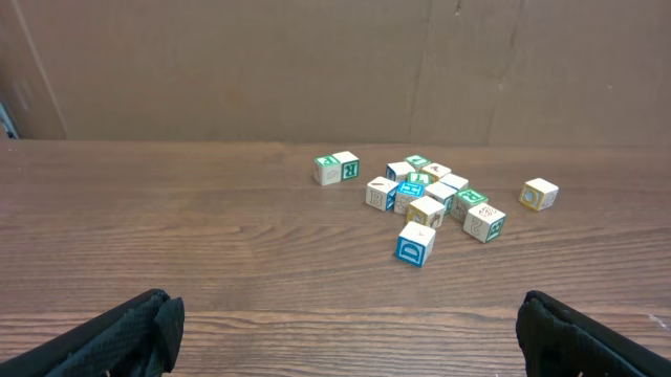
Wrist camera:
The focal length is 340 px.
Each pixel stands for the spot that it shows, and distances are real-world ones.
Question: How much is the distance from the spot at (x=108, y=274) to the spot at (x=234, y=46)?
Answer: It's about 394mm.

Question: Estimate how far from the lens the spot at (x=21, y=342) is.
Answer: It's 264mm away.

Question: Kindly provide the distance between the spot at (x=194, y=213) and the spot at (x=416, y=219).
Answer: Roughly 270mm in a straight line.

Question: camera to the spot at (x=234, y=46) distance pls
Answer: 555mm, roughly.

